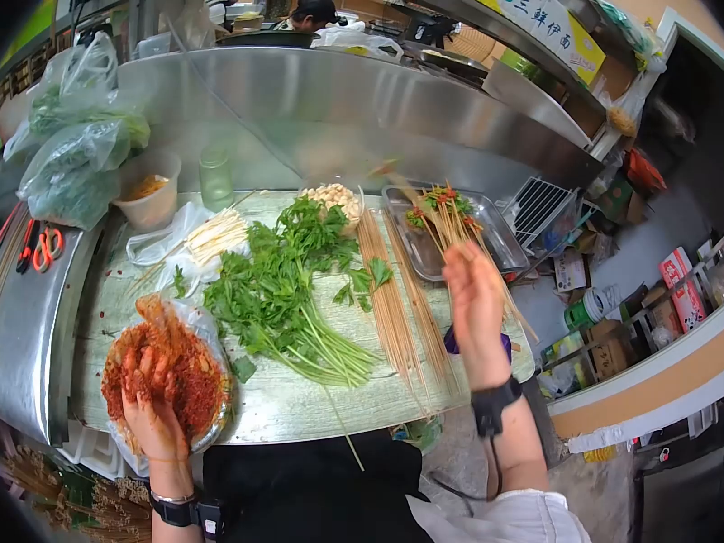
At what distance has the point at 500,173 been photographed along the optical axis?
3.190ft

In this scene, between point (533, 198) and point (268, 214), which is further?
point (533, 198)

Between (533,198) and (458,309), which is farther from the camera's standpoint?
(533,198)

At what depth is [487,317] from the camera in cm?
32.0

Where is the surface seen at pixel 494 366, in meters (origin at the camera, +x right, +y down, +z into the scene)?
(0.168, 0.122, 0.313)

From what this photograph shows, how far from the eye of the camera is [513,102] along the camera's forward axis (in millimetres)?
619

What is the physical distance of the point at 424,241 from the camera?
0.750 m

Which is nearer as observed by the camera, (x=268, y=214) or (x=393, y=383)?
(x=393, y=383)

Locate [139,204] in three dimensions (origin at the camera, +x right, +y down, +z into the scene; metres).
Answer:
(-0.442, -0.132, 0.411)

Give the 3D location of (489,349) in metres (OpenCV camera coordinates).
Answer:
(0.160, 0.099, 0.316)

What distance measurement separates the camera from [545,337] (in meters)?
1.676

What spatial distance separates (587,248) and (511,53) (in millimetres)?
1544

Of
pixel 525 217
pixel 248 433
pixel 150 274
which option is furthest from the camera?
pixel 525 217

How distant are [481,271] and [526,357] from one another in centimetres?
38.8

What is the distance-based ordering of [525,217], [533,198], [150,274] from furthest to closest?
1. [525,217]
2. [533,198]
3. [150,274]

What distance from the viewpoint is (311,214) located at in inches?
20.07

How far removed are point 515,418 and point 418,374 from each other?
21.2 cm

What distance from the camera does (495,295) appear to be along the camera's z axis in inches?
12.72

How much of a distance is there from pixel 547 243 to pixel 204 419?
1.918m

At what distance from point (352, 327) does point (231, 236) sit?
0.939ft

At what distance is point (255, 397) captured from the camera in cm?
37.9

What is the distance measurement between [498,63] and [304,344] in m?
0.961

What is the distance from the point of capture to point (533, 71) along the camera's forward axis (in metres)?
0.743
